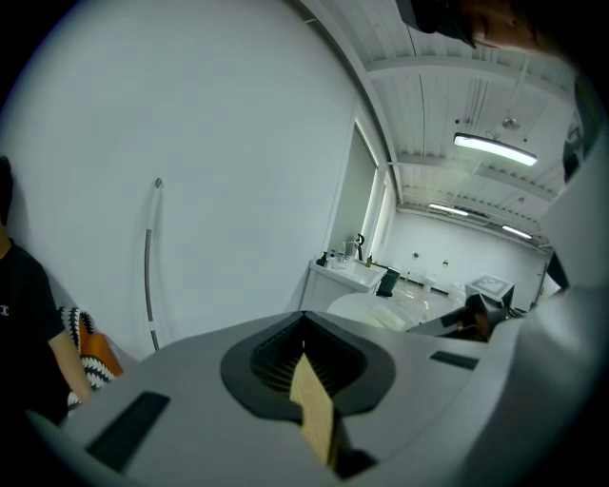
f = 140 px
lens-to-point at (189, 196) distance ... 44.6 cm
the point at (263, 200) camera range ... 70.3 cm
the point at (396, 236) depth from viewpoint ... 444.0 cm
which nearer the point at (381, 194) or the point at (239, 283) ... The point at (239, 283)
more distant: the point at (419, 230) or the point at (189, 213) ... The point at (419, 230)
